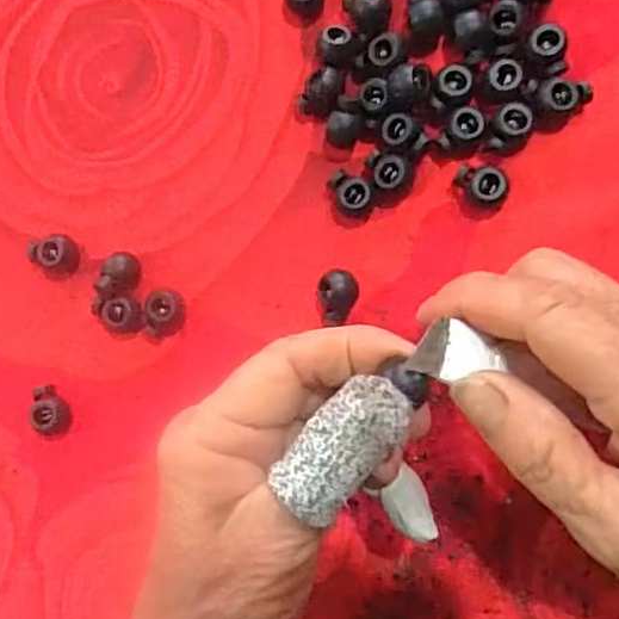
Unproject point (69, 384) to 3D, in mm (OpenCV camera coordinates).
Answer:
(-97, 30, 279)

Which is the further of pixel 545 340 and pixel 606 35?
pixel 606 35

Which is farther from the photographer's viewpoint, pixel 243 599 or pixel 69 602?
pixel 69 602

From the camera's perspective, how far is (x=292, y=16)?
277mm

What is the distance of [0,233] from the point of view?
0.281m

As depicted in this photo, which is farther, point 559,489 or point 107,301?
point 107,301

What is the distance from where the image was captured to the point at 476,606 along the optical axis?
0.257m

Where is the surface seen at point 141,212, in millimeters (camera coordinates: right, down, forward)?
(-69, -39, 280)

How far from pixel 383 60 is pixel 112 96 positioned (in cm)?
11.0

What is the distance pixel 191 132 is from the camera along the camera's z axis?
281mm

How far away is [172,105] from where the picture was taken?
0.281 m

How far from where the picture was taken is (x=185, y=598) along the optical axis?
0.656ft

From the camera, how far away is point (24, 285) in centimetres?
27.9

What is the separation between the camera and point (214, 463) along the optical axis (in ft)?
0.673

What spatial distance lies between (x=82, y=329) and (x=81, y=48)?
0.117m

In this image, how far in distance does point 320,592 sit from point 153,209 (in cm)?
16.1

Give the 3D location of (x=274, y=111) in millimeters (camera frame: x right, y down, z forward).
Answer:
(-14, -79, 278)

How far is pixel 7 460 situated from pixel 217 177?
0.472 feet

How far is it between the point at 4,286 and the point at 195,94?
0.111 m

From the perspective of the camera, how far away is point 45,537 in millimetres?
277

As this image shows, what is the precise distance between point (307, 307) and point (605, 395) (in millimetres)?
120
